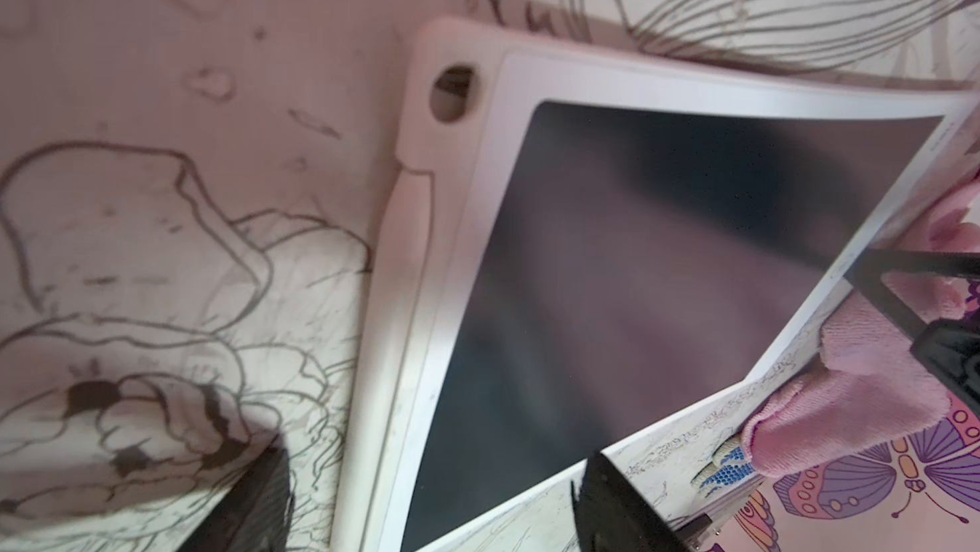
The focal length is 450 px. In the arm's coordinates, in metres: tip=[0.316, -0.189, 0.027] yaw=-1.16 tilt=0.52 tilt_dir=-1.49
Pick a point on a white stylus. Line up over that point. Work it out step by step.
White stylus: pixel (392, 349)
Going straight down, the gripper lands at: (409, 419)
Gap right in the image ≈ -0.002 m
Gap up in the image ≈ 0.025 m
Image right, in the arm's axes = (cos(yaw), sin(yaw)) = (cos(-1.16), sin(-1.16)) = (0.399, -0.917)
Image up, in the arm's axes = (-sin(yaw), cos(yaw)) = (0.917, 0.399)
Move = gap right × image right + gap up × image up = -0.002 × (0.399, -0.917) + 0.025 × (0.917, 0.399) = (0.022, 0.012) m
New position = tip + move = (0.316, -0.189) + (0.022, 0.012) = (0.338, -0.177) m
Distance to move = √(0.022² + 0.012²) = 0.025 m
Lined up before moving (within 0.02 m)? 0.025 ≥ 0.02, so no
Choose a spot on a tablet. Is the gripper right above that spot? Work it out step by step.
Tablet: pixel (614, 281)
Going straight down, the gripper lands at: (409, 419)
Gap right in the image ≈ 0.060 m
Gap up in the image ≈ 0.015 m
Image right, in the arm's axes = (cos(yaw), sin(yaw)) = (cos(-1.16), sin(-1.16)) = (0.399, -0.917)
Image up, in the arm's axes = (-sin(yaw), cos(yaw)) = (0.917, 0.399)
Move = gap right × image right + gap up × image up = 0.060 × (0.399, -0.917) + 0.015 × (0.917, 0.399) = (0.038, -0.049) m
New position = tip + move = (0.316, -0.189) + (0.038, -0.049) = (0.354, -0.238) m
Distance to move = √(0.038² + (-0.049)²) = 0.062 m
Lined up (within 0.02 m)? 0.062 ≥ 0.02, so no
